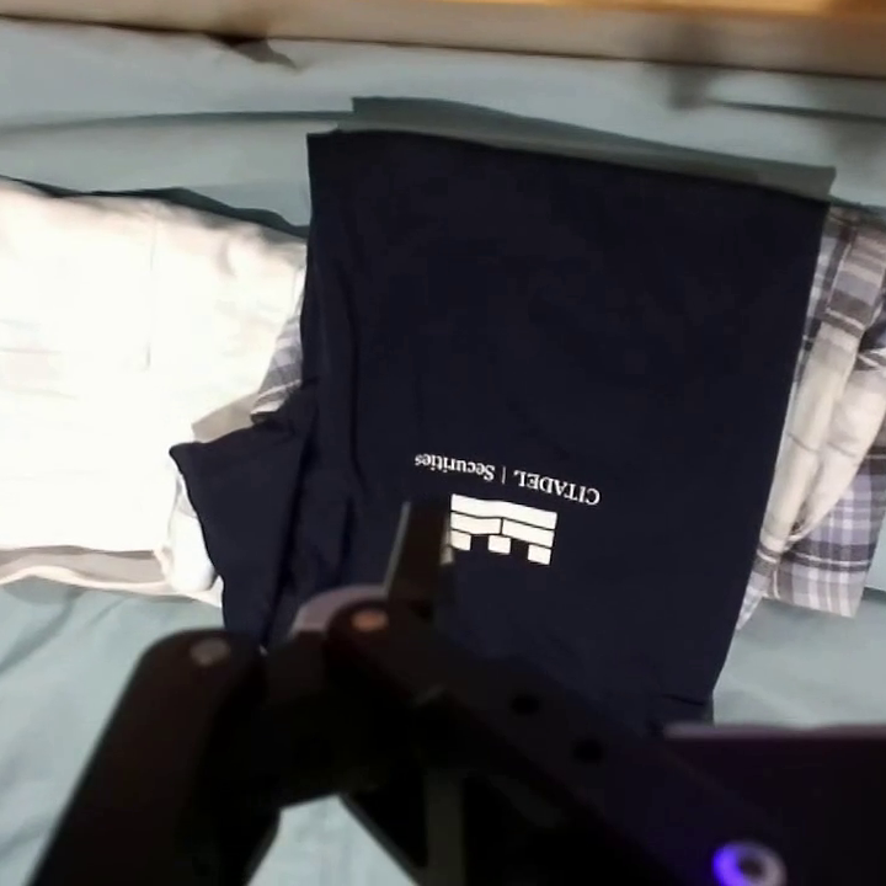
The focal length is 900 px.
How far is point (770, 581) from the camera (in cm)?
43.9
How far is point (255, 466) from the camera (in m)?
0.399
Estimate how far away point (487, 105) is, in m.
0.375
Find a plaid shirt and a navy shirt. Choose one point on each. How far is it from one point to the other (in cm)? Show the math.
Plaid shirt: pixel (836, 471), depth: about 39.8 cm
Navy shirt: pixel (556, 303), depth: about 37.2 cm
Difference across the image: about 14.2 cm
Depth difference = 39.8 - 37.2 = 2.6 cm
Total distance = sqrt(difference across the image^2 + depth difference^2) = sqrt(14.2^2 + 2.6^2) = 14.4 cm
